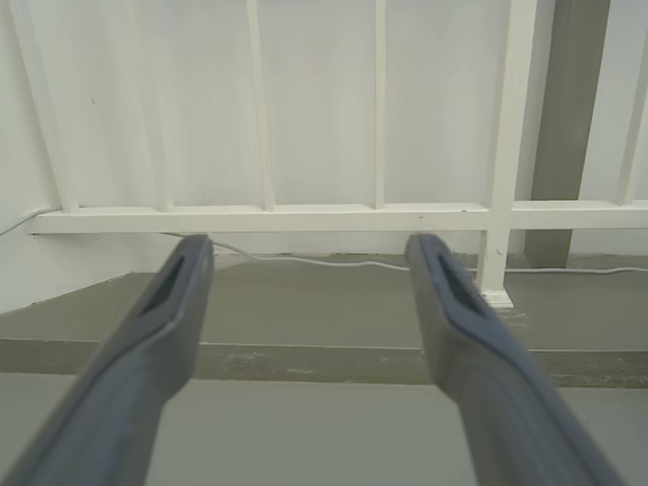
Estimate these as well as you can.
point <13, 149> depth estimate - 87 cm
point <109, 283> depth estimate - 108 cm
point <540, 235> depth estimate - 110 cm
point <646, 443> depth estimate - 75 cm
point <327, 167> depth estimate - 114 cm
point <606, 48> depth estimate - 95 cm
camera range to point <386, 423> - 80 cm
